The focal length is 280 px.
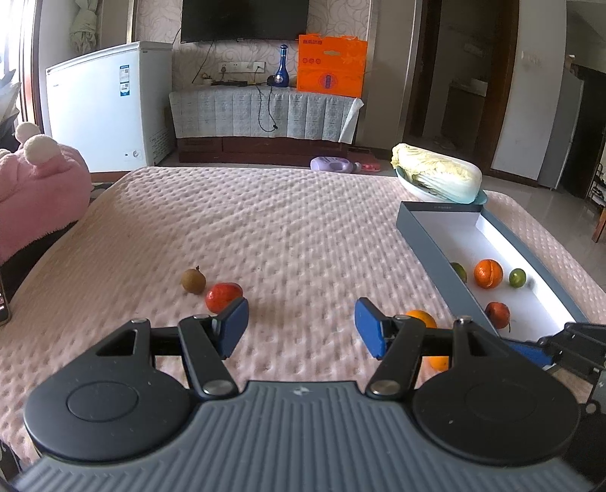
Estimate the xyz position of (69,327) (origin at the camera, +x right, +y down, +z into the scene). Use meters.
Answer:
(-0.236, 0.091, 0.202)

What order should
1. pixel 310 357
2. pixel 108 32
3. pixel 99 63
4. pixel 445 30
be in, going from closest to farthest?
pixel 310 357 → pixel 99 63 → pixel 108 32 → pixel 445 30

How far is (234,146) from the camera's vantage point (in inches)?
68.29

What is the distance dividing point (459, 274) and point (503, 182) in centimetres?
273.8

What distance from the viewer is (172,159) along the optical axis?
181.5 cm

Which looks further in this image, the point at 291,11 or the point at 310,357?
the point at 291,11

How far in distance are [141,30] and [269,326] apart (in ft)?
8.05

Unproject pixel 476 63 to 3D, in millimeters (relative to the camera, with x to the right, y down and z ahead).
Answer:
(2173, -2174, 2527)

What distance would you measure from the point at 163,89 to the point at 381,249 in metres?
1.91

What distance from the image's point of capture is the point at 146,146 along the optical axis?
151.2 cm

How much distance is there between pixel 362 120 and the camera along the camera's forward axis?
2.01 meters

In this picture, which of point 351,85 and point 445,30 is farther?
point 445,30

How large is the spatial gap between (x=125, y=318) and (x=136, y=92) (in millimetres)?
1605

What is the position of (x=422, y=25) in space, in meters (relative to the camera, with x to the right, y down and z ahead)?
(0.926, -1.627, 1.566)

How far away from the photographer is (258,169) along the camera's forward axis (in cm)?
55.8

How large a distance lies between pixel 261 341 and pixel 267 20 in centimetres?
207.3

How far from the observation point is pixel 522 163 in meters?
2.19

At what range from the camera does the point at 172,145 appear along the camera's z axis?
189.2 centimetres

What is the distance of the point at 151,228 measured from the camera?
0.36 metres

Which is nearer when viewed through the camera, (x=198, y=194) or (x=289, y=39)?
(x=198, y=194)

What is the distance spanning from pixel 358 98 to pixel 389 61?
59.8 cm

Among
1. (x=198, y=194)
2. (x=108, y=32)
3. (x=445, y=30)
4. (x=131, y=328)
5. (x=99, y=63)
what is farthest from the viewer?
(x=445, y=30)

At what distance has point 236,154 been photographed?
1764mm
